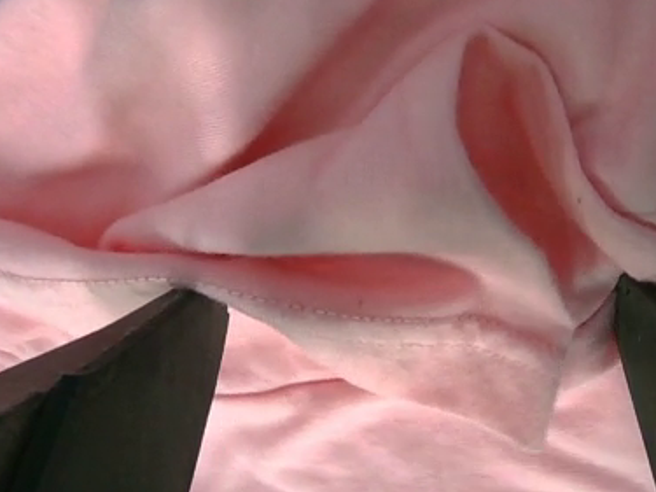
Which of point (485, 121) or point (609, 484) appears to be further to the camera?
point (609, 484)

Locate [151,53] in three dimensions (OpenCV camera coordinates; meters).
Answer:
(-0.031, -0.034, 0.123)

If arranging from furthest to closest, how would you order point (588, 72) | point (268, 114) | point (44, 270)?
point (44, 270) → point (268, 114) → point (588, 72)

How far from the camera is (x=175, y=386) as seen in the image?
0.126 metres

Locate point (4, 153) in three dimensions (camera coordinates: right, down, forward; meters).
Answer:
(-0.066, -0.019, 0.149)

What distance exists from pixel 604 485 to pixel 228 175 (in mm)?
118

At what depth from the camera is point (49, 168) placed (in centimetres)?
14.8

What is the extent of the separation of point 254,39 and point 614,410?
0.112m

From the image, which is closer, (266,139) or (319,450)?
(266,139)

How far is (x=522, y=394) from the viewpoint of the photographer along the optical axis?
14.1 cm

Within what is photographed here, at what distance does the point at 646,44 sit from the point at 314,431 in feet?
0.418

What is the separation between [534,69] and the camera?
0.343 feet

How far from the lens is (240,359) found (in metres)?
0.173

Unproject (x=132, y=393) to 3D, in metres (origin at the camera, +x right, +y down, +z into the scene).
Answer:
(-0.029, 0.022, 0.109)

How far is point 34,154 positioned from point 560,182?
105mm

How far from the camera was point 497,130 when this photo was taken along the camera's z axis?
0.112 metres

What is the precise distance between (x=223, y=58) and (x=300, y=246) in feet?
0.118

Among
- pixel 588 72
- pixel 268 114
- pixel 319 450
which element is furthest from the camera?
pixel 319 450

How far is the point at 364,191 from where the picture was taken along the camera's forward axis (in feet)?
0.392

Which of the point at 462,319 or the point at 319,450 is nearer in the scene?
the point at 462,319

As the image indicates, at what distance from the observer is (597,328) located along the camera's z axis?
13.6 centimetres

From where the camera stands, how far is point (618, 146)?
105 millimetres

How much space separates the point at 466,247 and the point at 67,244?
84mm
